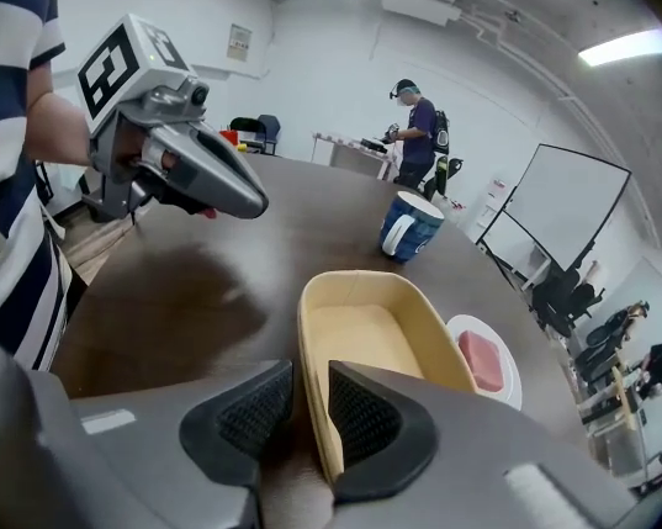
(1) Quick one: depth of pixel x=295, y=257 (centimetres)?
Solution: 23.8 centimetres
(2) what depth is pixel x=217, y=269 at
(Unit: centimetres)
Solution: 18.5 centimetres
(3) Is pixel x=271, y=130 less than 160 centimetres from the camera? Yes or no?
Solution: no
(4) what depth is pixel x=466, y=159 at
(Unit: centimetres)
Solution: 244.4 centimetres
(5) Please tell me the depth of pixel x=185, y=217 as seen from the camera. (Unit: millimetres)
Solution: 229 millimetres
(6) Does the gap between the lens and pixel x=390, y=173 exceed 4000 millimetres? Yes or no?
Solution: no
